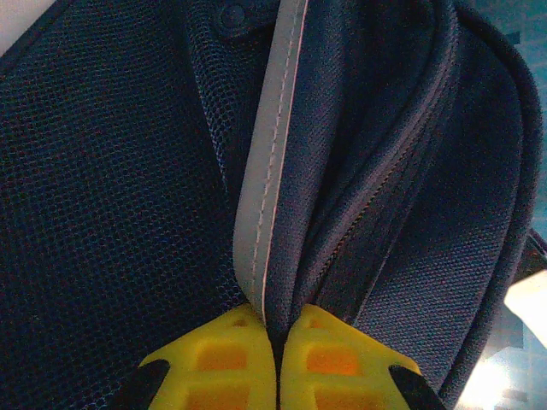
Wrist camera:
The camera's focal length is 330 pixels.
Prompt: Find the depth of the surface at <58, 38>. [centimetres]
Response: 13.2 centimetres

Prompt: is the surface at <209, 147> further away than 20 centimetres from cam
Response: No

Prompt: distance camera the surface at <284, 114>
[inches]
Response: 3.2 inches

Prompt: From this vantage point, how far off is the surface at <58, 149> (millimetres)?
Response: 116 millimetres

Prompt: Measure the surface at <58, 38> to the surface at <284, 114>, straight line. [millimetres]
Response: 112 millimetres

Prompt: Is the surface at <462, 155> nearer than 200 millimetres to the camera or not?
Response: Yes

